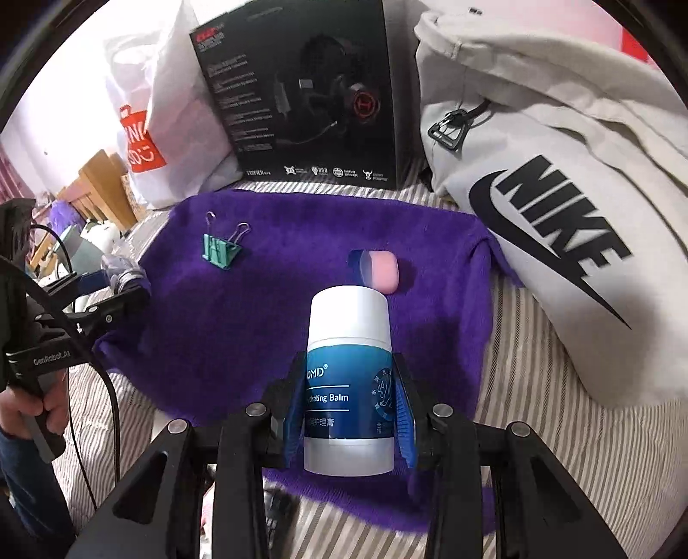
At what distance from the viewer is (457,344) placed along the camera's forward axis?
0.148 meters

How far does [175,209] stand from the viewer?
265mm

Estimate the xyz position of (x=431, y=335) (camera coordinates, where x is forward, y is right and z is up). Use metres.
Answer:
(0.172, 0.056, -0.029)

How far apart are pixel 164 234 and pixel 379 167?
0.834 feet

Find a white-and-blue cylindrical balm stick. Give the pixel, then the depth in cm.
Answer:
(348, 379), 8.8 cm

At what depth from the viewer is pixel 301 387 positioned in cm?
8.9

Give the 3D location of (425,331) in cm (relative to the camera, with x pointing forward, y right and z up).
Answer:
(17.5, 5.2, -2.7)

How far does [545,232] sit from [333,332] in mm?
137

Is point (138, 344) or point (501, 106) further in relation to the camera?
point (138, 344)

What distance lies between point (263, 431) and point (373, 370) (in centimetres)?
4.3

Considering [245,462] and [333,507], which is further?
[333,507]

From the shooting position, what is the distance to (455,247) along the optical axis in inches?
7.36

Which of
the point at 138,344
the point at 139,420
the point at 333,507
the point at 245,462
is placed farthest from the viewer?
the point at 138,344

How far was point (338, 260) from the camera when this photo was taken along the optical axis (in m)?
0.220

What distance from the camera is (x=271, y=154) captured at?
0.276 metres

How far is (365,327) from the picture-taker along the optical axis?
99 millimetres

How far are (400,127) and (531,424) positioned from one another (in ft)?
0.886

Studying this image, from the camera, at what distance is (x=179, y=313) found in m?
0.218
